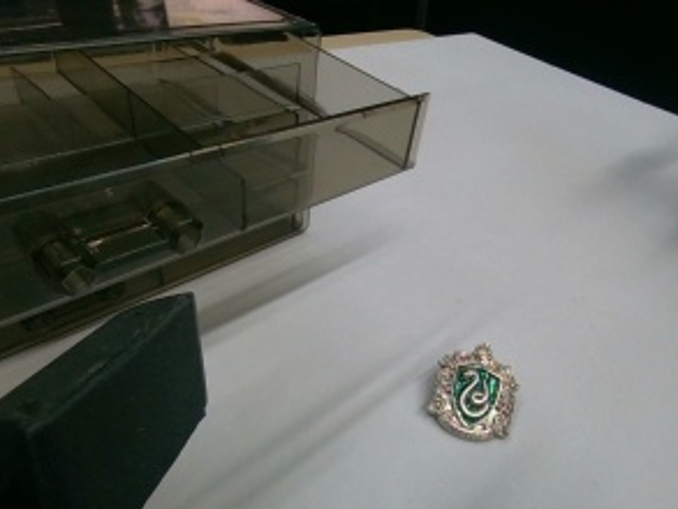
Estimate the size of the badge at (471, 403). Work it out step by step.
Physical size ≈ 3.8 cm
Edge pixels: (465, 437), (482, 346)
Size in pixels = √((482 − 465)² + (437 − 346)²) = 93 px
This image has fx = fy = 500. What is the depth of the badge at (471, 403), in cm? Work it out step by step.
Distance from the camera = focal length × physical size ÷ size in pixels = 500 × 3.8 ÷ 93 = 20.4 cm
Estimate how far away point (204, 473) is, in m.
0.166
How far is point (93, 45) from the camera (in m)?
0.155
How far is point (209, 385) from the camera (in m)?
0.192
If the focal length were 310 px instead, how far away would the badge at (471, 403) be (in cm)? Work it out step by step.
Distance from the camera = focal length × physical size ÷ size in pixels = 310 × 3.8 ÷ 93 = 12.7 cm
